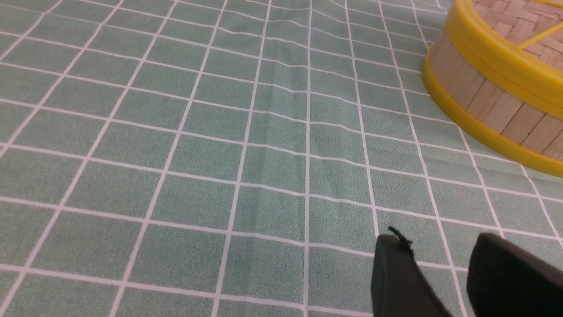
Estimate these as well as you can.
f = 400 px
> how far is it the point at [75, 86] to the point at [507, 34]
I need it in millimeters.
Approximately 349 mm.
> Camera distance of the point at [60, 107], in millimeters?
About 280 mm from the camera.
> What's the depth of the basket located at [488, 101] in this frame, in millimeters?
I'd estimate 343 mm.
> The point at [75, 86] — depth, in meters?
0.297 m.
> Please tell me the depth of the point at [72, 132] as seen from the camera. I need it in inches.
Approximately 10.5 in.
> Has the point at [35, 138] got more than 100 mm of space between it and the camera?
yes
